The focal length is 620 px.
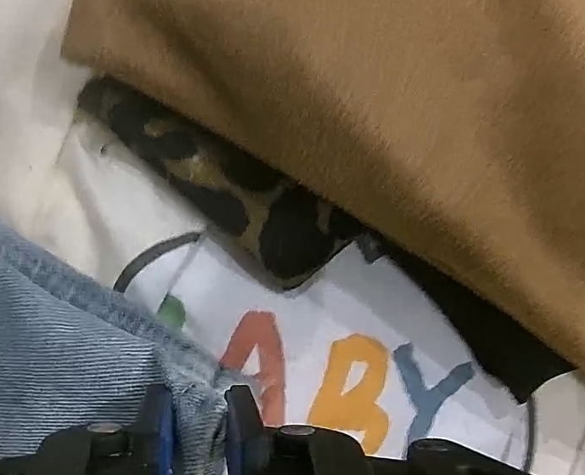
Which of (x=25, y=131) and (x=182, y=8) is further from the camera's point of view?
(x=25, y=131)

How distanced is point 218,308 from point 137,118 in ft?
0.221

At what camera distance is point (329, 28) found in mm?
158

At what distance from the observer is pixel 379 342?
21.7cm

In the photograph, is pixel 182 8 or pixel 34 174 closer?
pixel 182 8

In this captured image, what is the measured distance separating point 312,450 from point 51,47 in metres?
0.181

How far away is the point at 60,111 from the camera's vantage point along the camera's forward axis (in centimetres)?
20.6

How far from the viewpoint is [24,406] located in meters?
0.158

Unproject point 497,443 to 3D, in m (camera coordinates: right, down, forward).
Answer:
(0.079, 0.076, 0.219)

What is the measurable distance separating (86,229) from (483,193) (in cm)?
12.6

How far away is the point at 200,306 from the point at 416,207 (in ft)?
0.265

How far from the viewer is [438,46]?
0.162 m

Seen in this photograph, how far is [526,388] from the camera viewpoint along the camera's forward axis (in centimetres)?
21.0

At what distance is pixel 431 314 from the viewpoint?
222 mm

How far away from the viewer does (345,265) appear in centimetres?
21.8

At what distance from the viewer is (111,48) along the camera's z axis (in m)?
0.165

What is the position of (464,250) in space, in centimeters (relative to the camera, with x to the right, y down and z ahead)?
(4.7, 0.3, 16.7)

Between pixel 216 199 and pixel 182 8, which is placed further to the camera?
pixel 216 199

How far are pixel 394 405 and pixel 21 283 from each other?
5.19 inches

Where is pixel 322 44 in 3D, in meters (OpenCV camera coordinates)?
(0.009, -0.050, 0.158)

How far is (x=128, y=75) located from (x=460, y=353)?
0.490 feet
